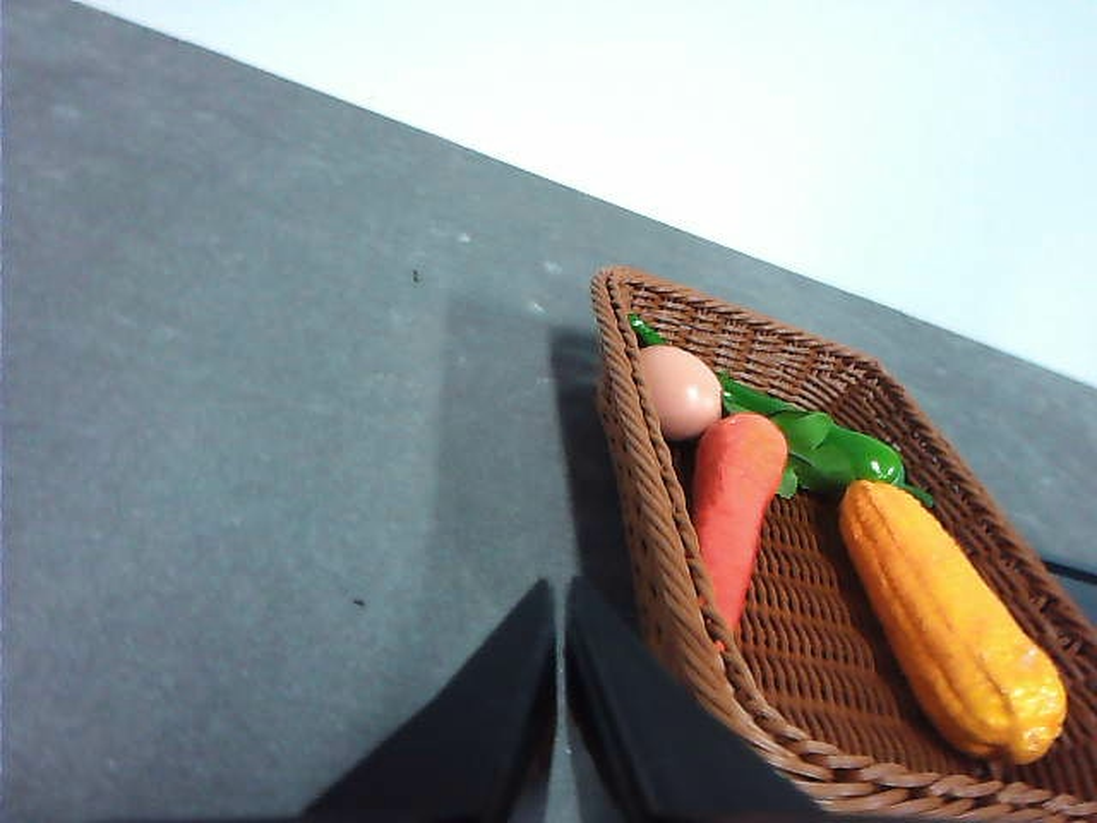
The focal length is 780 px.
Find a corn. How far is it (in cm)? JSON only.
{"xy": [988, 686], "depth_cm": 27.3}
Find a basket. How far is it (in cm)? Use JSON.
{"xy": [806, 681], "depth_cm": 29.3}
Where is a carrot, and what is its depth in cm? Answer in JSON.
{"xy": [741, 450], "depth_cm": 33.9}
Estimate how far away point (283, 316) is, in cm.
37.2
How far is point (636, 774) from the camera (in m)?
0.072
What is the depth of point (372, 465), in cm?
31.3
